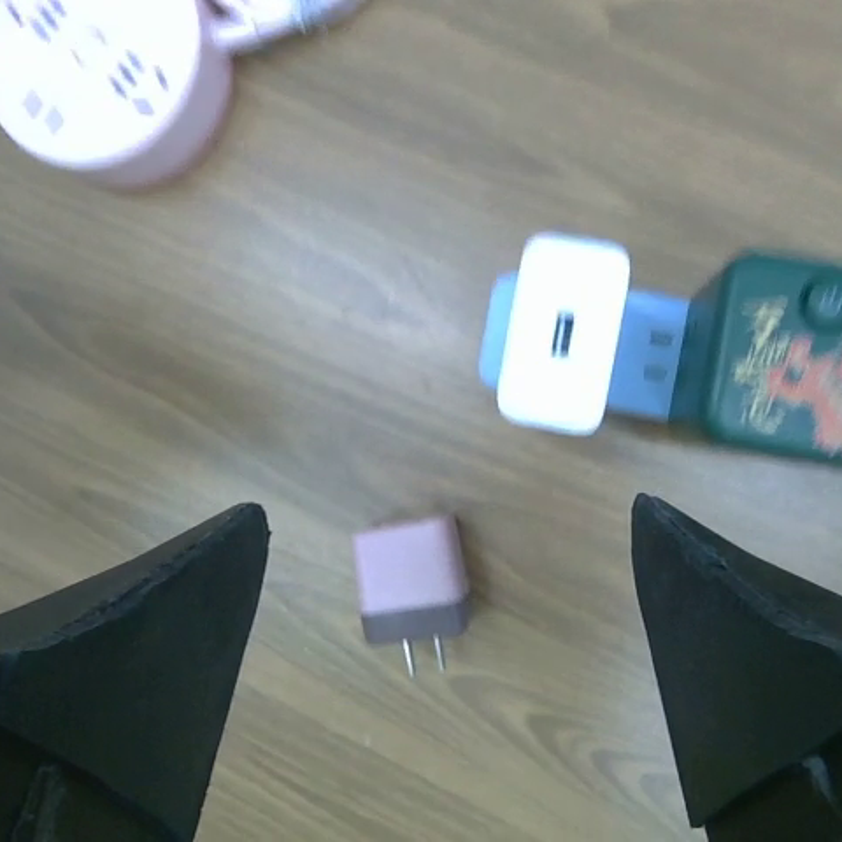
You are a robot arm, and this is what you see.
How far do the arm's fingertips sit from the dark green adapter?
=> 111 millimeters
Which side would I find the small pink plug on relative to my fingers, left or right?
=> left
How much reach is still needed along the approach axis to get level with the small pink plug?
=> 44 millimeters
